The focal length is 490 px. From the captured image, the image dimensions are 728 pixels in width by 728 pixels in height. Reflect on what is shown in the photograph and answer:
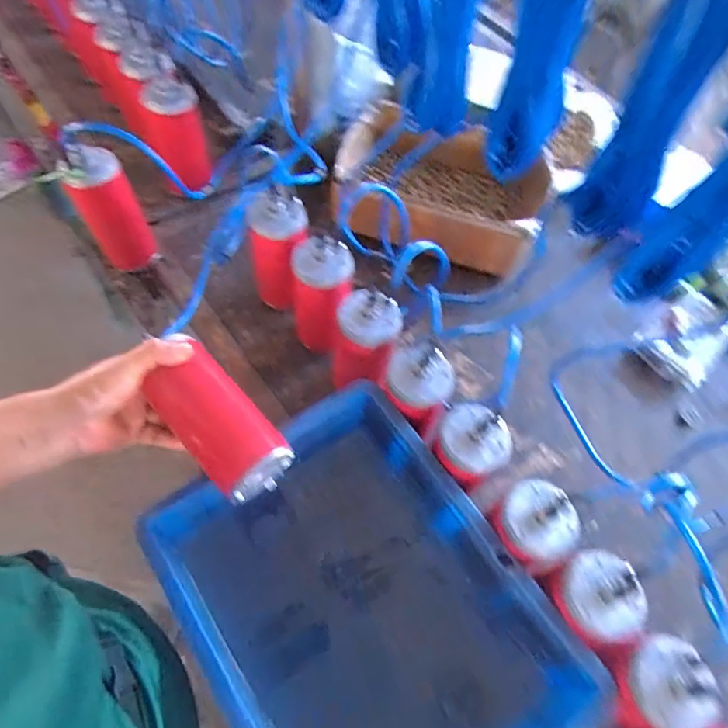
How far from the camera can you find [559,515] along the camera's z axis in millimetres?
470

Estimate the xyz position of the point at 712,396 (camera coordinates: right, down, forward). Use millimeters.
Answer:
(526, 51, 747)

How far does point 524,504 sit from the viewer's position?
49.2 centimetres

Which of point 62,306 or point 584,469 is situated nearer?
point 584,469

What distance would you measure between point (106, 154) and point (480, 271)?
0.585m

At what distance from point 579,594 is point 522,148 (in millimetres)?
424

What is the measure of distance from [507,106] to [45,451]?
0.508 m

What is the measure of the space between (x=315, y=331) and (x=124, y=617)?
44.0 cm

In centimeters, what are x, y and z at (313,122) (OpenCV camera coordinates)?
(-9.4, -44.6, 94.7)

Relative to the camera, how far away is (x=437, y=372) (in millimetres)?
550

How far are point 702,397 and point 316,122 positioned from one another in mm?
805

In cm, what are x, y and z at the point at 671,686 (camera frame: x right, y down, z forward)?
(26.7, 28.1, 41.4)

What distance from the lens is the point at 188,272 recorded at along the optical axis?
2.687ft

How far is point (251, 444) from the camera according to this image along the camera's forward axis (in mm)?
506

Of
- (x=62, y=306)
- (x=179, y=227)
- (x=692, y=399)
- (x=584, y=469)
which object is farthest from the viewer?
(x=62, y=306)

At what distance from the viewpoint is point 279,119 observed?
3.109 feet

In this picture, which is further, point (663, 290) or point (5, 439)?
point (663, 290)

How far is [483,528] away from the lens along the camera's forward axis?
0.518 metres

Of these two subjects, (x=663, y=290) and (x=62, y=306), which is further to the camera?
(x=62, y=306)

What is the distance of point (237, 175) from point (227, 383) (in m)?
0.413

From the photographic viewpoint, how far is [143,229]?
2.674 feet

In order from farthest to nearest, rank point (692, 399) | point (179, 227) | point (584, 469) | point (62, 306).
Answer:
point (62, 306)
point (179, 227)
point (692, 399)
point (584, 469)

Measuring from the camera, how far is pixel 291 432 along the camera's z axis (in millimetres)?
553
